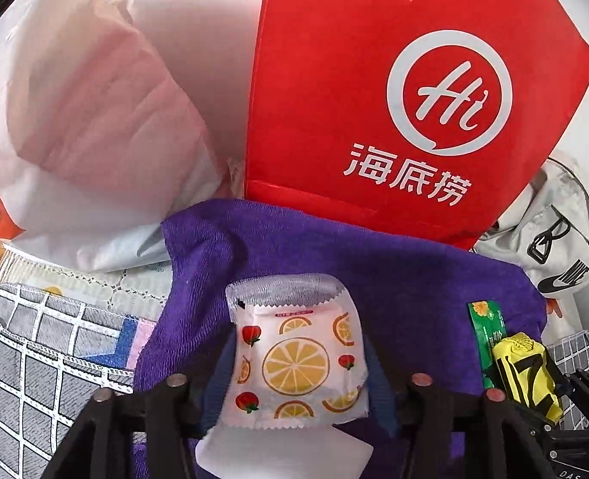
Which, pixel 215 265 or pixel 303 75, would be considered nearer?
pixel 303 75

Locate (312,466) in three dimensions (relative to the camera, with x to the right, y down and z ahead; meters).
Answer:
(0.008, 0.102, 0.086)

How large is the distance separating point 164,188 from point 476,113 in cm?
19.8

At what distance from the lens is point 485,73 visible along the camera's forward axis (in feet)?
0.320

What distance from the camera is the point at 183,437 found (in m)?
0.051

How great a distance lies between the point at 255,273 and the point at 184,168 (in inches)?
3.38

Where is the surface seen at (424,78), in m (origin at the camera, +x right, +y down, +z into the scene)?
(0.070, -0.090, 0.112)

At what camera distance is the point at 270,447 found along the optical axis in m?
0.086

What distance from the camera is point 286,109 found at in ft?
0.463

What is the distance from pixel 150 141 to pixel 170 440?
0.450ft

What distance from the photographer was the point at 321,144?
158mm

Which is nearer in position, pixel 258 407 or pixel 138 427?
pixel 138 427

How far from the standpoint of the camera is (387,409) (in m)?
0.068

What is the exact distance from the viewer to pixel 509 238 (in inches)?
8.90

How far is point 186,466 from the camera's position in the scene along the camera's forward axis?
0.041 metres

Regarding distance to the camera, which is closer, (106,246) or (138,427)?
(138,427)

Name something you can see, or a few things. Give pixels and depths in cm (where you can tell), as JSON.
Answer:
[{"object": "white logo", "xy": [392, 93], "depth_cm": 12.3}, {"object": "white plastic bag", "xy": [67, 113]}, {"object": "purple towel", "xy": [388, 264], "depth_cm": 20.7}]

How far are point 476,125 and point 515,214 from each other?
0.153 meters
